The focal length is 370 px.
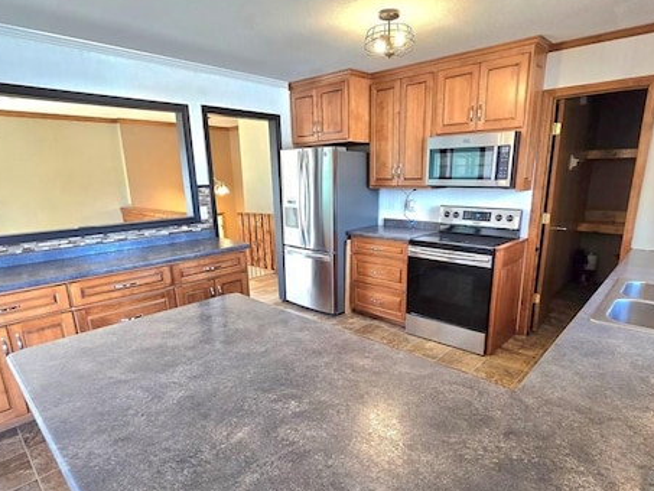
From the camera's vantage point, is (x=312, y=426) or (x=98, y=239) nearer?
(x=312, y=426)

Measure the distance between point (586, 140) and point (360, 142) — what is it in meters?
2.38

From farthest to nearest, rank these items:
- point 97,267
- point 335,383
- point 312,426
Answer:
point 97,267 → point 335,383 → point 312,426

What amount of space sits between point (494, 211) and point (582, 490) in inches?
114

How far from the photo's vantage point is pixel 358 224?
152 inches

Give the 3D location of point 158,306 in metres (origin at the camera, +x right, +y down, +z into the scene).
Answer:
(-1.20, 0.45, 2.71)

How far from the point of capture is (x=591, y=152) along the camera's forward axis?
3.48 metres

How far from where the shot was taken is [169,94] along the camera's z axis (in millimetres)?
3237

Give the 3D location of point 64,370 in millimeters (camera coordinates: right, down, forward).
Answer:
(-776, 377, 1131)

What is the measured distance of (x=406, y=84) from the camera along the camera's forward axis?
337 centimetres

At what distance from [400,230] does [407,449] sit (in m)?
3.12

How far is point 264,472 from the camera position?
2.25ft

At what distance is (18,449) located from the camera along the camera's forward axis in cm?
208

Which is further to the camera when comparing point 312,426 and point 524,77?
point 524,77

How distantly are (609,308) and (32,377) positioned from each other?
2.04 meters

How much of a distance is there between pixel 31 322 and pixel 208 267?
1109 mm

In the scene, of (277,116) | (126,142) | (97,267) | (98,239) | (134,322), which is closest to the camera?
(134,322)

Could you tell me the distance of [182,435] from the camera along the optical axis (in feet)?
2.65

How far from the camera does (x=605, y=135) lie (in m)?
4.03

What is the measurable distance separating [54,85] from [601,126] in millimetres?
5090

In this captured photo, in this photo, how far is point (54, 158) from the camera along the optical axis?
4.95 metres

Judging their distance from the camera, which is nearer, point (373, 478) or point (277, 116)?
point (373, 478)

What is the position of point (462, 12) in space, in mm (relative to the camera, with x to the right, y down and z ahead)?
(793, -1336, 2184)
